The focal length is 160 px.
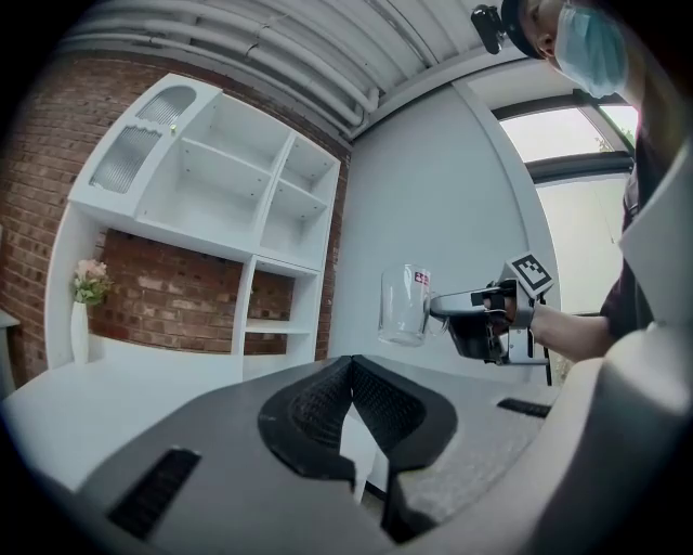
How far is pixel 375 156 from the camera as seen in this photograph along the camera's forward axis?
3.717 ft

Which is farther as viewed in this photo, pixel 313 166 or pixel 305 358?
pixel 313 166

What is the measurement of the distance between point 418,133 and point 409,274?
1.229 metres

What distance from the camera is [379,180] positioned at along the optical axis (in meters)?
1.041

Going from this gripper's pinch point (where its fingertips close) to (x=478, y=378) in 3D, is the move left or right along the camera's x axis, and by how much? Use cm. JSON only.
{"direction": "right", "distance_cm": 46.6}

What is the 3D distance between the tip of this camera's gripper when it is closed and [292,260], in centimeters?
56.7

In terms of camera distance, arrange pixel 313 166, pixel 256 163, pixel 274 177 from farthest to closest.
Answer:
pixel 313 166 → pixel 256 163 → pixel 274 177

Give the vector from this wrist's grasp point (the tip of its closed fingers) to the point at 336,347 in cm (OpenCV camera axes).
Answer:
(-8.9, 41.1, 90.1)

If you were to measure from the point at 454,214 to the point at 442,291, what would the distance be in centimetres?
35.8

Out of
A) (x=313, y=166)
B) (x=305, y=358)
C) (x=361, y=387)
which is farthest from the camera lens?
(x=313, y=166)

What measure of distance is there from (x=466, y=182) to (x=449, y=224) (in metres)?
0.237

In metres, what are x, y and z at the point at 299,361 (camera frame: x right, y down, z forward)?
(-0.224, 0.390, 0.680)

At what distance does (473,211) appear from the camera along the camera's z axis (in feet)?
1.912

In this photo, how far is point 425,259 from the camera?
71.9 centimetres

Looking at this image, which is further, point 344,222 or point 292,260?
point 344,222

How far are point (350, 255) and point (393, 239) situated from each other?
1.089ft

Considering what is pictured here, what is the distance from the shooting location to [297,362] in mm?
693

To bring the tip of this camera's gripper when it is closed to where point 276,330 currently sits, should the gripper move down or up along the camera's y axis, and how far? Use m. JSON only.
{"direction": "down", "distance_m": 0.145}

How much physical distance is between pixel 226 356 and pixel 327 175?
3.528 feet

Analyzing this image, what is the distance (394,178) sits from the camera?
946 mm

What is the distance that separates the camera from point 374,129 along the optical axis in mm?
1233

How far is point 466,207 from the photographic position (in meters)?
0.611

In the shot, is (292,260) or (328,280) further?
(328,280)

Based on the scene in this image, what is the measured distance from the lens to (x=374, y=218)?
39.67 inches

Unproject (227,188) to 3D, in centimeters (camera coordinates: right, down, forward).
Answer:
(-56.8, -41.4, 61.4)

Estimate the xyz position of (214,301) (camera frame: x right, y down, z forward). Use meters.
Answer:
(-0.628, 0.122, 0.641)

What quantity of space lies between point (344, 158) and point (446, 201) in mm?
1099
